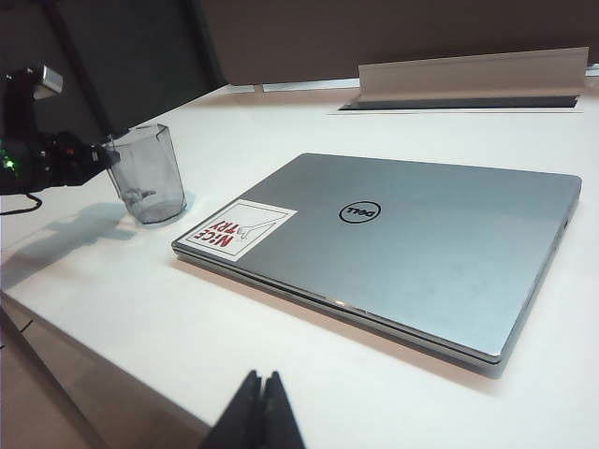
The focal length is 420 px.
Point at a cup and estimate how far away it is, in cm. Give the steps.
Position in the image: (151, 176)
Opposite edges: (133, 129), (157, 222)
Apparent size = √((157 − 133)² + (222 − 129)²) = 96 px
Real size ≈ 11.5 cm
Depth = focal length × real size ÷ apparent size = 420 × 11.5 ÷ 96 = 50.3 cm
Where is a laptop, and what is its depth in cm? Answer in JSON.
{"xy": [411, 243], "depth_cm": 34.5}
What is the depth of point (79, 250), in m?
0.518
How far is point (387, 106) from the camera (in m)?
0.727
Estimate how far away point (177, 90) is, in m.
1.834
